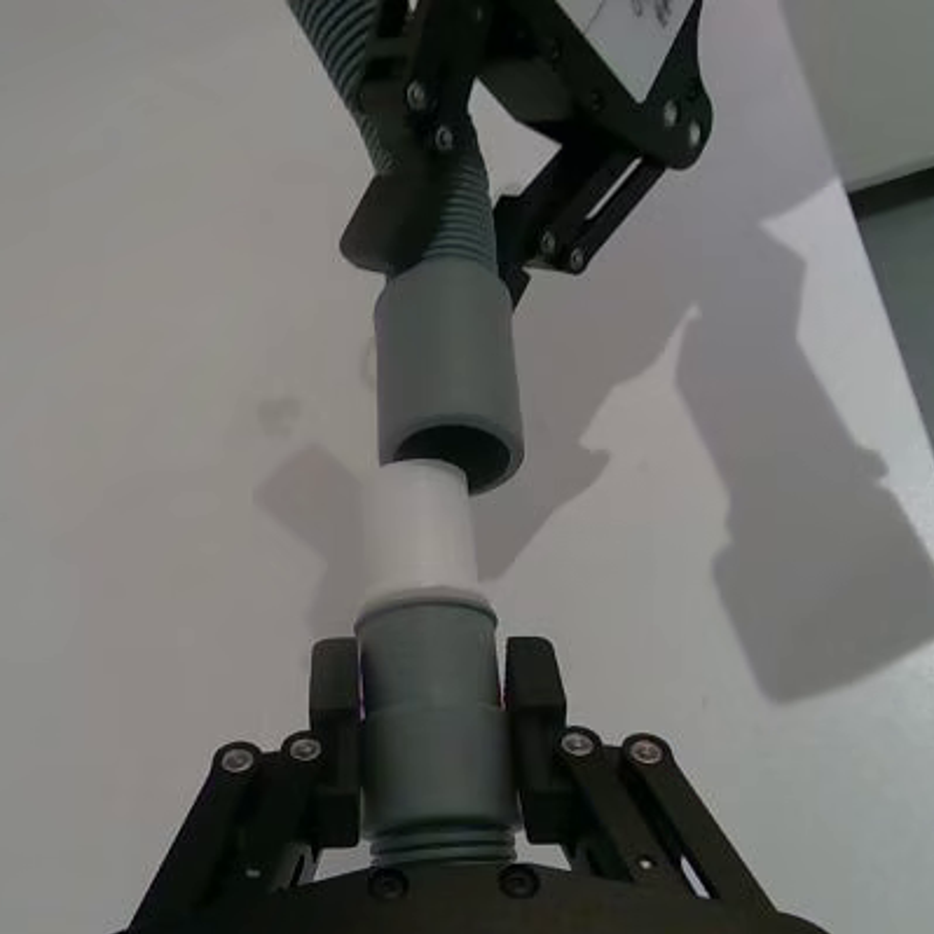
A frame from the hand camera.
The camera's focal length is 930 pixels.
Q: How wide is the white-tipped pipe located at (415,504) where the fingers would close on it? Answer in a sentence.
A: A gripper closing on the white-tipped pipe located at (415,504) needs an opening of about 21 millimeters.
